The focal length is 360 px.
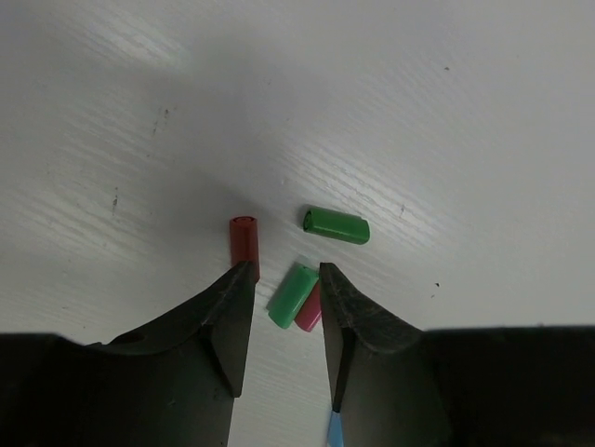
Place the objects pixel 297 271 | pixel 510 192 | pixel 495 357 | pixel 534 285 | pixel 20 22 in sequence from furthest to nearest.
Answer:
1. pixel 534 285
2. pixel 510 192
3. pixel 297 271
4. pixel 20 22
5. pixel 495 357

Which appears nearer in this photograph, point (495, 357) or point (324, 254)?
point (495, 357)

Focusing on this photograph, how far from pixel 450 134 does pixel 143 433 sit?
172 mm

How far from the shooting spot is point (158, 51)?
13.4 centimetres

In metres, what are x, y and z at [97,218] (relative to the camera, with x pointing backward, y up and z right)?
(-0.147, 0.004, -0.083)

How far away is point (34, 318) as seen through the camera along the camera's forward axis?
0.505ft

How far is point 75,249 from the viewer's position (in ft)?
0.488

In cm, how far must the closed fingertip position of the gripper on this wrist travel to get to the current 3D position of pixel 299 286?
2.9

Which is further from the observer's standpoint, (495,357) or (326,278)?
(326,278)

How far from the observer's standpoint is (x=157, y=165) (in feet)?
0.480

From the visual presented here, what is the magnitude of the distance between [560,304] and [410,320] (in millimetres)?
111

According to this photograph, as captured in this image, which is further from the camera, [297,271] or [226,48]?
[297,271]

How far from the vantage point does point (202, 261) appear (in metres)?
0.164

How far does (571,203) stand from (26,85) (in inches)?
10.64

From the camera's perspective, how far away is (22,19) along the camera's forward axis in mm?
121

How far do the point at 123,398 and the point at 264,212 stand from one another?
11.8cm

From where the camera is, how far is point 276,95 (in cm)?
14.9

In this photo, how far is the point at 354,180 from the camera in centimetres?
17.0

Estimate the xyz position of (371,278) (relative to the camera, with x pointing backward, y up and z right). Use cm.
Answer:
(-19.1, -2.6, 3.7)

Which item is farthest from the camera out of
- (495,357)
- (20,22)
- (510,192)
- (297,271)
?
(510,192)

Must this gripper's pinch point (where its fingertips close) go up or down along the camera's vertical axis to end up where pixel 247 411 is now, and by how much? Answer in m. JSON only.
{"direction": "down", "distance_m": 0.084}

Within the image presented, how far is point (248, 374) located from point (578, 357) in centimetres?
17.9

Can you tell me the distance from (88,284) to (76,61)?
0.088m

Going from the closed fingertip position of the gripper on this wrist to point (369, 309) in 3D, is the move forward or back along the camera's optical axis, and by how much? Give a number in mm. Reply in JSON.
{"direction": "back", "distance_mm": 56}

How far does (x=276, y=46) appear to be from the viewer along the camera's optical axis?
14.3 cm

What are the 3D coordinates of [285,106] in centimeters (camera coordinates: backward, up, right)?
(-15.2, 5.1, -0.6)

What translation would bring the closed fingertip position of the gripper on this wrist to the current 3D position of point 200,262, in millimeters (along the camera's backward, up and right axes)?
(-15, 1, -39)
